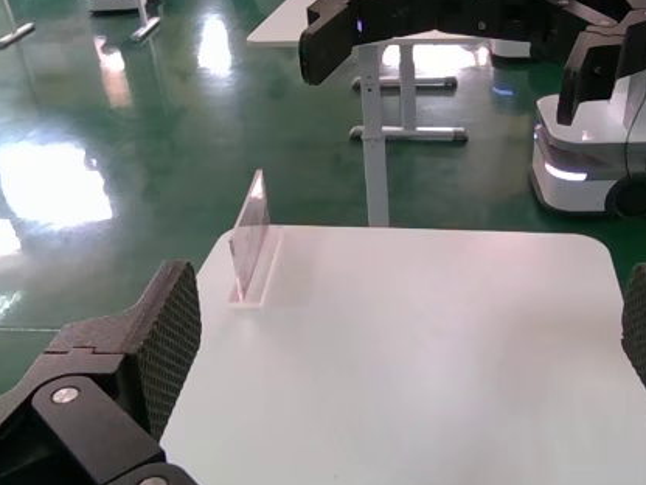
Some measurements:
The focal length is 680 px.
What distance is there between pixel 10,476 and pixel 194,439?
1: 179 mm
2: 267 mm
3: 595 mm
4: 399 mm
3
Pixel 16,425 or pixel 194,439: which one is nearer the camera?
1: pixel 16,425
2: pixel 194,439
1
How much is the distance from pixel 424,297 to pixel 348,331?
1: 115 mm
2: 213 mm
3: 734 mm
4: 396 mm
1
whether pixel 10,476 is farther from the viewer than pixel 255,454
1: Yes
2: No
2
Is pixel 424,297 nearer than 1100 mm to the camera or not?
1: Yes
2: No
1
Depth reading at pixel 19,411?
1: 61 mm
2: 34 mm
3: 110 mm
3
Is pixel 348,331 more than 500 mm from where the picture was taken?
1: No
2: Yes
2
